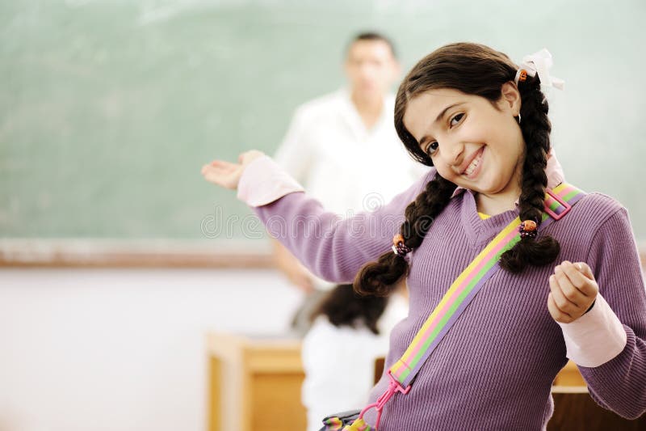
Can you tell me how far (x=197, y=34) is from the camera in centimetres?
623

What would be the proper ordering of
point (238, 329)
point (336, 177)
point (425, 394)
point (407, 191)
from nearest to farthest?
point (425, 394) < point (407, 191) < point (336, 177) < point (238, 329)

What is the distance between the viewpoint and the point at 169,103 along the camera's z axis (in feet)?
20.3

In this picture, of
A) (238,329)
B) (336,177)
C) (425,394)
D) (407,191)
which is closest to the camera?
(425,394)

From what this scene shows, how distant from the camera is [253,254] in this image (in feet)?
20.4

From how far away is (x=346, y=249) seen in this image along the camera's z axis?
233 centimetres

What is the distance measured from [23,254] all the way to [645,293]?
433 cm

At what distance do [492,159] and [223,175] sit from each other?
0.74 m

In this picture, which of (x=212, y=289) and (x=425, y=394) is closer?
(x=425, y=394)

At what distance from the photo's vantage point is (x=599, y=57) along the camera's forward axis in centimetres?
662

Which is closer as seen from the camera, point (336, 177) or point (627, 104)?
point (336, 177)

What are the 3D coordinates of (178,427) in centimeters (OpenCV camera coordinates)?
(-62, 91, 624)

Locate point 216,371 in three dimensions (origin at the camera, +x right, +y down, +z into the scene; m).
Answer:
(-0.43, 0.63, 5.84)

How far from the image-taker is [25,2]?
601 cm

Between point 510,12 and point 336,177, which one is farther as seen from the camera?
point 510,12

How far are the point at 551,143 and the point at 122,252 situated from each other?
13.5ft

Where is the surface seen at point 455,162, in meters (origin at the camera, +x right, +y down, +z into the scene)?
(0.18, -0.07, 1.99)

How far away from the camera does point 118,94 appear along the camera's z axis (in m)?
6.13

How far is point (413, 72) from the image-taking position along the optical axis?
6.89 ft

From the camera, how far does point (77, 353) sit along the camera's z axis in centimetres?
612

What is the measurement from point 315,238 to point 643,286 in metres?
0.64

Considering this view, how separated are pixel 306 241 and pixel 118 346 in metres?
3.91

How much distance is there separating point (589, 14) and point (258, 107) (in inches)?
61.6
